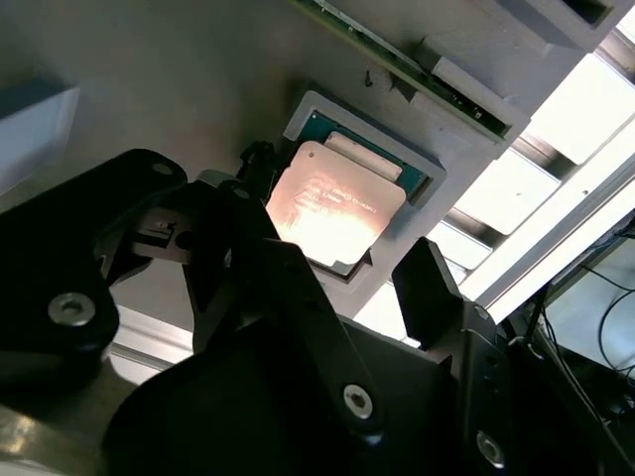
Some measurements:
**Distance of the spot at pixel (349, 244) from the lens? (Unit: centimeters) No need to be exact.**
15 centimeters.

**I want to know how far the spot at pixel (91, 280) is from the camera. (Unit: centimeters) No need to be exact.**
7 centimeters.

**From the camera, how far is the spot at pixel (473, 435)? (Unit: centimeters) No need to be exact.**
7 centimeters.

**I need to know: is the spot at pixel (585, 146) nearer the camera than the spot at pixel (197, 370) is?**
No.

**Now find how far the spot at pixel (380, 106) is from the spot at pixel (585, 146). (Unit: centimeters) No need to be exact.**
9 centimeters.

**Checking: how far is the spot at pixel (380, 106) from my camera right now? (Unit: centimeters) No need to be exact.**
14 centimeters.

**Measure how far the spot at pixel (91, 280) and the spot at pixel (349, 244) are from each other. (Unit: centimeters) No need to be exact.**
10 centimeters.

